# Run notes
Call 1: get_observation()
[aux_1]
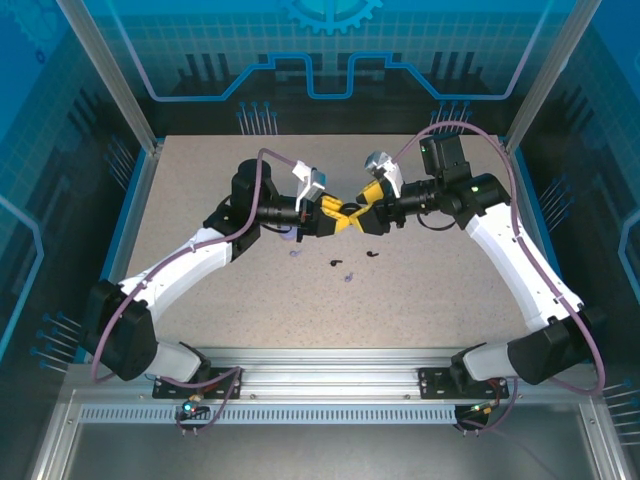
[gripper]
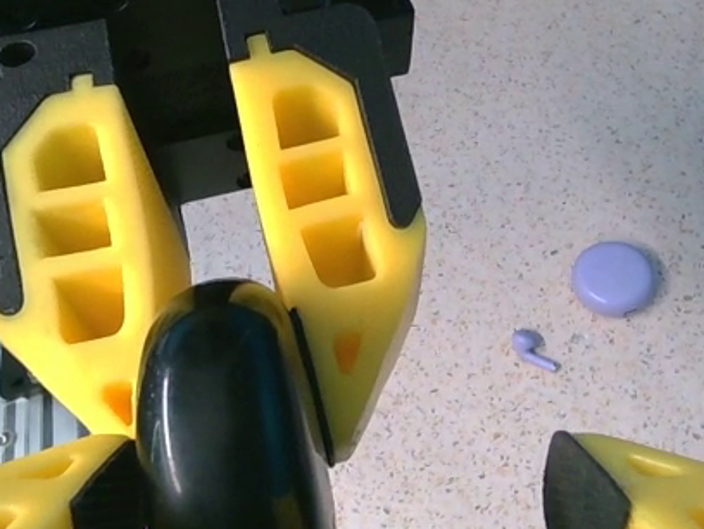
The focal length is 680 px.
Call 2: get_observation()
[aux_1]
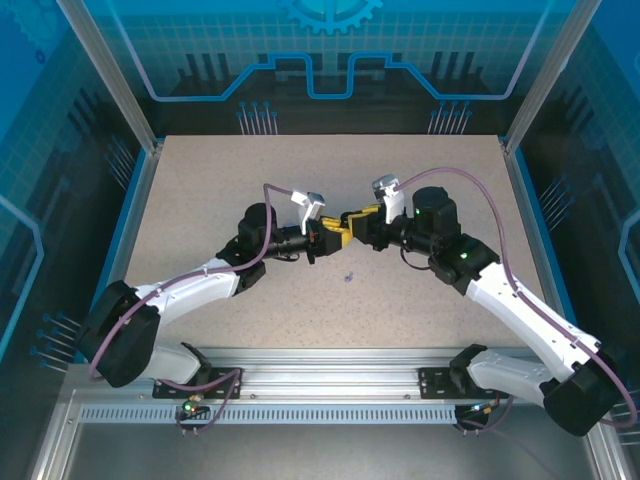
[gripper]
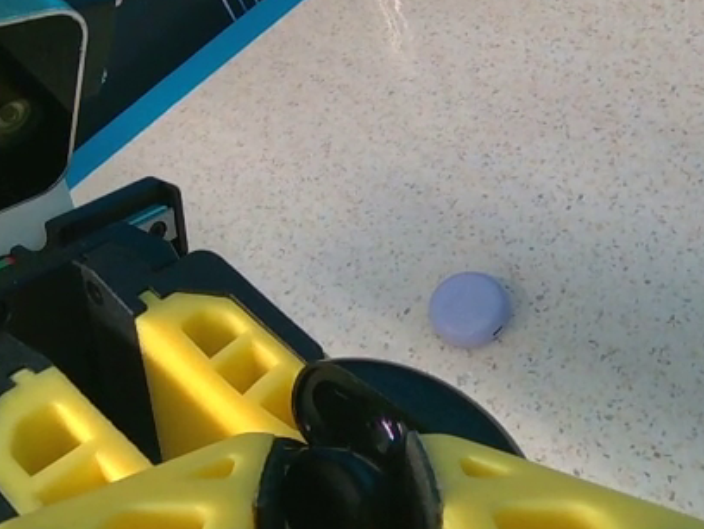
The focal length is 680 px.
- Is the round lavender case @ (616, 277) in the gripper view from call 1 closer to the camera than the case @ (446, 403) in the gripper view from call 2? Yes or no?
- No.
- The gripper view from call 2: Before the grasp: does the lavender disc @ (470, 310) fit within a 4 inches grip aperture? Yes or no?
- Yes.
